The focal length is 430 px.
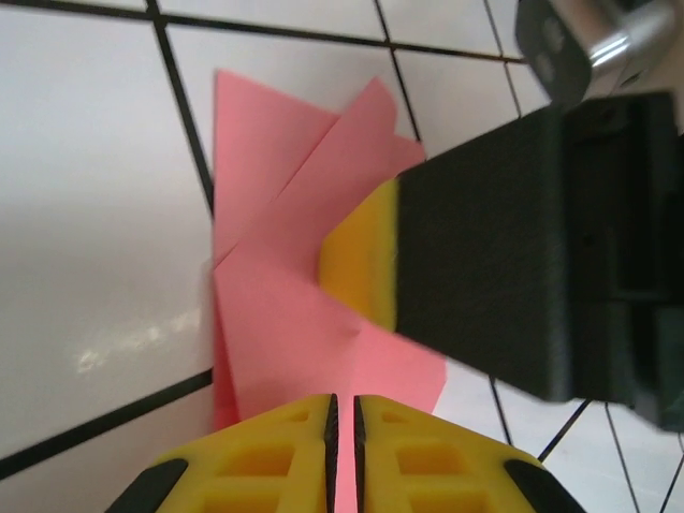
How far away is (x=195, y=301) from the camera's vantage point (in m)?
0.112

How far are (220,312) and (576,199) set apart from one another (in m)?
0.090

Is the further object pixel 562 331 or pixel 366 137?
pixel 366 137

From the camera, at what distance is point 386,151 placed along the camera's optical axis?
169 millimetres

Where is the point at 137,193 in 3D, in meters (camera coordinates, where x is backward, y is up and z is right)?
(-0.108, 0.016, -0.052)

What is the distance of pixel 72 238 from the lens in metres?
0.097

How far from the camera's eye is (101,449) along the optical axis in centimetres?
9.3

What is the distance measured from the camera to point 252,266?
0.124 meters

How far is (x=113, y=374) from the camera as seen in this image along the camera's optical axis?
0.097m

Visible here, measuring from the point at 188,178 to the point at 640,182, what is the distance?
0.107 meters

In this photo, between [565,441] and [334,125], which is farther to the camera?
[565,441]

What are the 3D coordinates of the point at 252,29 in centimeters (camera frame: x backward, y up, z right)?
(-14.0, 7.5, -2.9)

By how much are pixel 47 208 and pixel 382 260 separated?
77 millimetres

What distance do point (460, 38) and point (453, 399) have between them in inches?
7.08

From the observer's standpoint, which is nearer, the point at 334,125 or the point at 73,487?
the point at 73,487

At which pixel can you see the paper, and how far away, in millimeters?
(280, 322), 127 millimeters

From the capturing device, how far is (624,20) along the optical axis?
0.104 metres

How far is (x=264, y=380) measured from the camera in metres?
0.120
